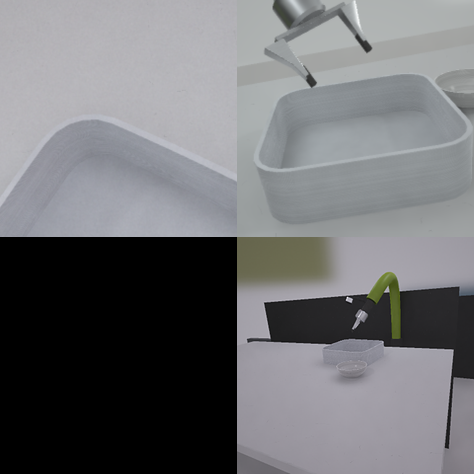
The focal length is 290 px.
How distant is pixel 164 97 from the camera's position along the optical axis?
0.387m

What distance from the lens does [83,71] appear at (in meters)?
0.437

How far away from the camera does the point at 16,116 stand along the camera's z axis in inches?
16.12

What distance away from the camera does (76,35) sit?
0.491m

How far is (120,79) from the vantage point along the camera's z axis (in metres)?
0.417

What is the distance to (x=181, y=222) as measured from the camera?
28.9 cm

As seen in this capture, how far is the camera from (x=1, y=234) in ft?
0.856
